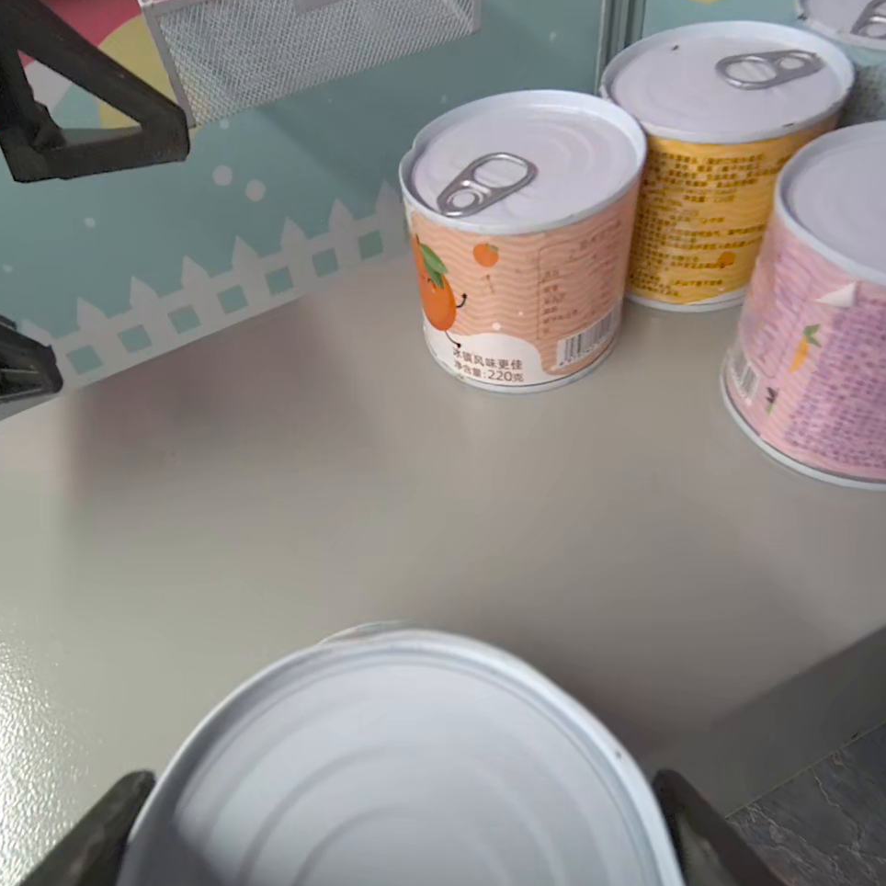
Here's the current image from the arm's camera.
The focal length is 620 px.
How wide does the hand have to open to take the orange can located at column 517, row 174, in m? 0.066 m
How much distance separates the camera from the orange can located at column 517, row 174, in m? 0.190 m
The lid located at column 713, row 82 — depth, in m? 0.205 m
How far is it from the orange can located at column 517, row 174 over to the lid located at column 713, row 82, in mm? 78 mm
